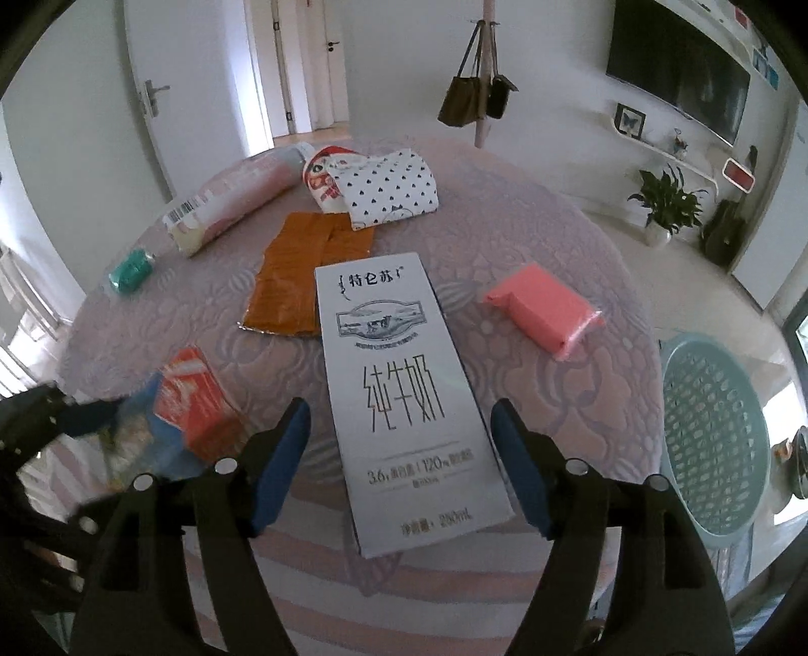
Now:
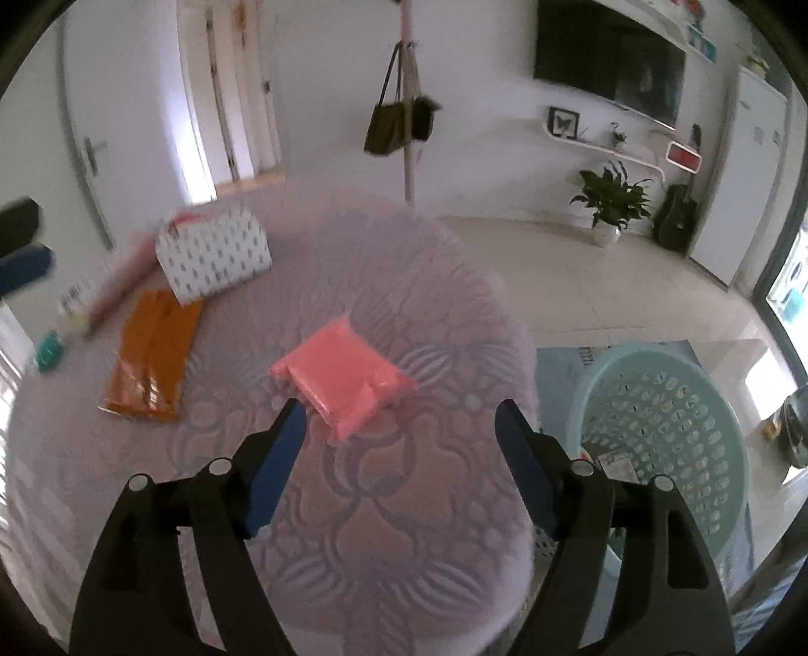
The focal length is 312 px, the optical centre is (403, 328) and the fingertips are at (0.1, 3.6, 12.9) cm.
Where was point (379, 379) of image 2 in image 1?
[584, 312]
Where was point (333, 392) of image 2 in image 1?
[553, 318]
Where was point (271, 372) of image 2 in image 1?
[488, 299]
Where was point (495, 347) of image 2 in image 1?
[635, 307]
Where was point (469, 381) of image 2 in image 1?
[623, 328]
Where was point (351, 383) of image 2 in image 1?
[566, 312]
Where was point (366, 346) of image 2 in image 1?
[565, 287]
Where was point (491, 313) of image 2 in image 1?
[626, 280]
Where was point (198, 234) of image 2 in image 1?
[374, 166]
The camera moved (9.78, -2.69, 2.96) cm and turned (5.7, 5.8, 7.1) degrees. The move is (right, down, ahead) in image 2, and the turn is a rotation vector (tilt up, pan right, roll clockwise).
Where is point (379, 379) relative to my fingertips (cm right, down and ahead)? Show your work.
In image 1: (584, 312)
Lens distortion: too large to triangulate
Depth by eye ≈ 13.7 cm
Right of the camera = (x − centre x) × depth / focal length = (379 − 403) × 13.7 / 312 = -1.1 cm
Down from the camera = (y − centre y) × depth / focal length = (379 − 328) × 13.7 / 312 = 2.2 cm
From the fingertips = (right, down, depth) − fingertips = (-1.1, 2.2, 13.7) − (0.1, 3.6, 12.9) = (-1.2, -1.4, 0.8) cm
If I closed now, would that point be between the fingertips? maybe
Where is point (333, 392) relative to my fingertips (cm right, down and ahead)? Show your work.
In image 1: (553, 318)
Lens distortion: too large to triangulate
Depth by eye ≈ 13.6 cm
Right of the camera ≈ -3.2 cm
Down from the camera ≈ 2.9 cm
From the fingertips = (right, down, depth) − fingertips = (-3.2, 2.9, 13.6) − (0.1, 3.6, 12.9) = (-3.3, -0.7, 0.7) cm
If I closed now, would that point be between the fingertips? maybe
